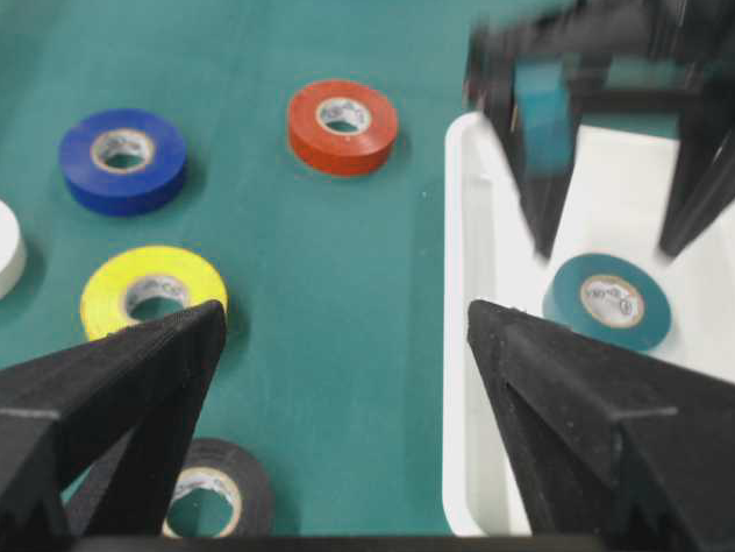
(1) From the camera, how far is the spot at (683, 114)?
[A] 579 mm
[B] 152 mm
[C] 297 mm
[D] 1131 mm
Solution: [C] 297 mm
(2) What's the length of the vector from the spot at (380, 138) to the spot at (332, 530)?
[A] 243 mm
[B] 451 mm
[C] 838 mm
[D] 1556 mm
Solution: [A] 243 mm
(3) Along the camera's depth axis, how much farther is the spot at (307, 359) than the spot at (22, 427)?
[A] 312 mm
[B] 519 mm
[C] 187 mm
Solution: [A] 312 mm
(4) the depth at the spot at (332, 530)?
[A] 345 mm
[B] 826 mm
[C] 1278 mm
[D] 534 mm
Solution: [A] 345 mm
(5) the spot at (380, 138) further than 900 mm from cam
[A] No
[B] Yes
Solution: [A] No
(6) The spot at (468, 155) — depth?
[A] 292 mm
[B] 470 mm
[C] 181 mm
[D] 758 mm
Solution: [B] 470 mm
